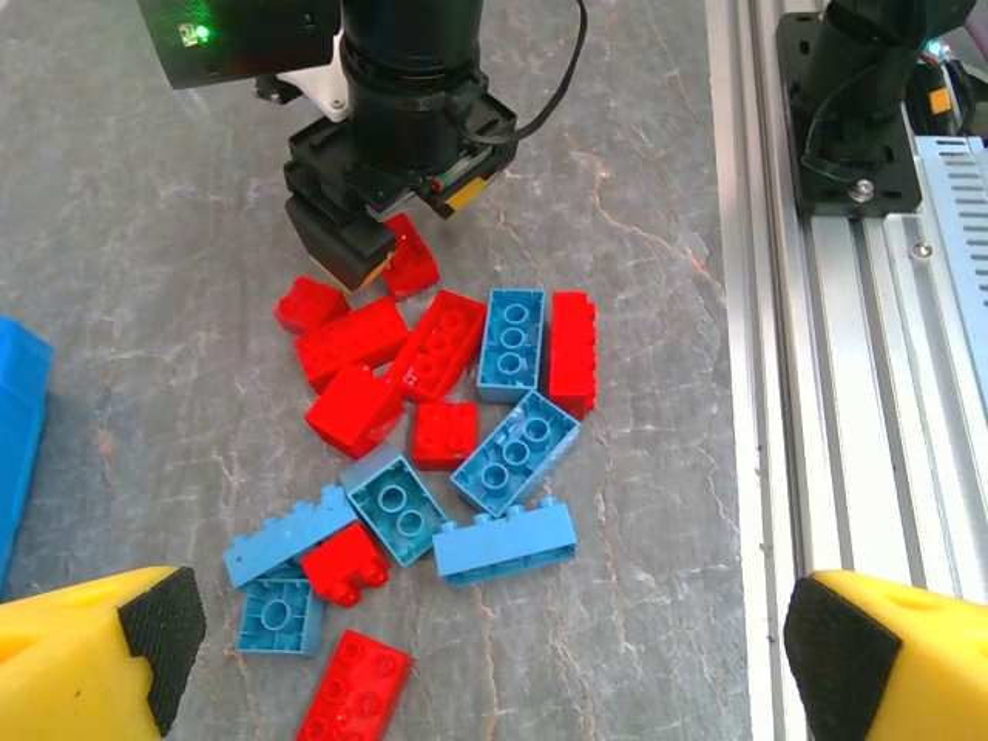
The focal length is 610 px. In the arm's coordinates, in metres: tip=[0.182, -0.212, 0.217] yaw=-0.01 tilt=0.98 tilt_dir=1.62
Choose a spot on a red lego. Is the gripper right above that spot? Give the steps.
Red lego: at (448, 428)
Going straight down, the gripper lands at: (540, 681)
Error right in the picture ≈ -0.042 m
Error up in the picture ≈ 0.118 m
Picture right, in the arm's axes = (cos(yaw), sin(yaw)) = (cos(-0.01), sin(-0.01)) = (1.000, -0.010)
Picture up, in the arm's axes = (-sin(yaw), cos(yaw)) = (0.010, 1.000)
Move = error right * picture right + error up * picture up = -0.042 * (1.000, -0.010) + 0.118 * (0.010, 1.000) = (-0.041, 0.118) m
Target = tip + move = (0.182, -0.212) + (-0.041, 0.118) = (0.141, -0.094) m
Length of the move = sqrt((-0.041)^2 + 0.118^2) = 0.125 m
Lined up (within 0.02 m)? 0.125 >= 0.02, so no
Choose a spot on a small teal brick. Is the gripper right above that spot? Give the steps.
Small teal brick: at (527, 446)
Going straight down, the gripper lands at: (540, 681)
Error right in the picture ≈ -0.001 m
Error up in the picture ≈ 0.104 m
Picture right, in the arm's axes = (cos(yaw), sin(yaw)) = (cos(-0.01), sin(-0.01)) = (1.000, -0.010)
Picture up, in the arm's axes = (-sin(yaw), cos(yaw)) = (0.010, 1.000)
Move = error right * picture right + error up * picture up = -0.001 * (1.000, -0.010) + 0.104 * (0.010, 1.000) = (0.000, 0.104) m
Target = tip + move = (0.182, -0.212) + (0.000, 0.104) = (0.182, -0.108) m
Length of the move = sqrt(0.000^2 + 0.104^2) = 0.104 m
Lined up (within 0.02 m)? 0.104 >= 0.02, so no
